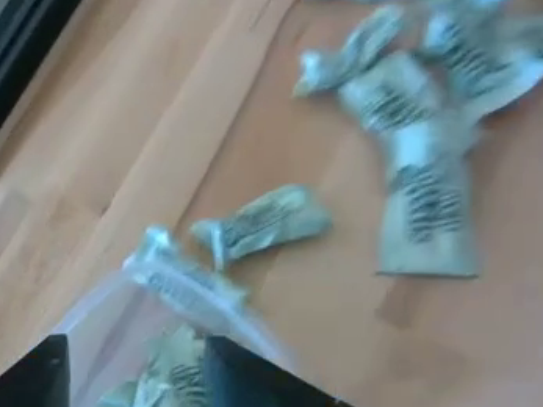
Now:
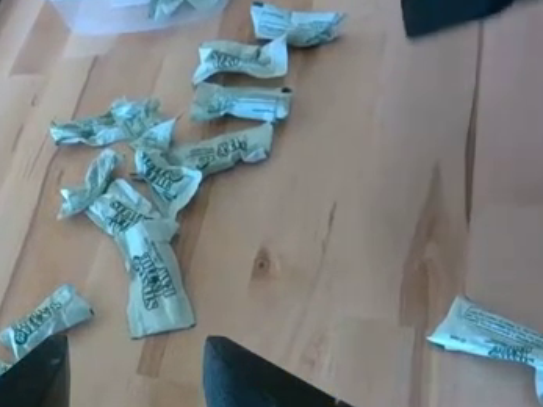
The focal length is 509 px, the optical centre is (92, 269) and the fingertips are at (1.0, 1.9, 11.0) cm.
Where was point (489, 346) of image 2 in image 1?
out of view
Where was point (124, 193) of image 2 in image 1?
[401, 74]
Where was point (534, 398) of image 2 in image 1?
out of view
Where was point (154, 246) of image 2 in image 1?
[444, 159]
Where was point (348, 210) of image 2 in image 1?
out of view
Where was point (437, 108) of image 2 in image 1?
out of view
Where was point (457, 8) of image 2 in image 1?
out of view
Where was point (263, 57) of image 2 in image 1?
out of view
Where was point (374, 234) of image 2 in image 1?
out of view
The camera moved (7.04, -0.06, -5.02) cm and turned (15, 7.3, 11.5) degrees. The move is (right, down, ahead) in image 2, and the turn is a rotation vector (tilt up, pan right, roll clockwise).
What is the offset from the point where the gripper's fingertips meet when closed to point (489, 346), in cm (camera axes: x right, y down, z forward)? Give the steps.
Same point in image 1: out of view, so can't triangulate
Estimated depth ≈ 18.8 cm
Right of the camera ≈ 14.9 cm
Down from the camera ≈ 2.9 cm
From the fingertips = (right, down, depth) - fingertips = (14.9, 2.9, 18.8) - (1.0, 1.9, 11.0) = (13.9, 1.0, 7.8) cm
Would closing now pinch that exact spot? no
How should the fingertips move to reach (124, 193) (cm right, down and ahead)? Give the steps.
Same point in image 1: (401, 74)
Lens distortion: small
With the camera's turn undone = (401, 74) rotated by (-15, -7.3, -11.5) degrees = (274, 179)
Disparity in x = 274 - 124 = 150 px
Pixels from centre = 274 - 92 = 182 px
Depth = (focal length · move right - pixels from centre · move ahead) / disparity = (509 · 7.04 - 182 · (-5.02)) / 150 = (3583.36 - (-913.64)) / 150 = 4497 / 150 = 30.0 cm
Right of the camera = (x - centre x) · depth / focal length = (124 - 92) · 30.0 / 509 = 1.9 cm
Down from the camera = (y - centre y) · depth / focal length = (193 - 269) · 30.0 / 509 = -4.5 cm
From the fingertips = (right, down, depth) - fingertips = (1.9, -4.5, 30.0) - (1.0, 1.9, 11.0) = (0.9, -6.4, 19.0) cm
Would closing now pinch that exact spot? no
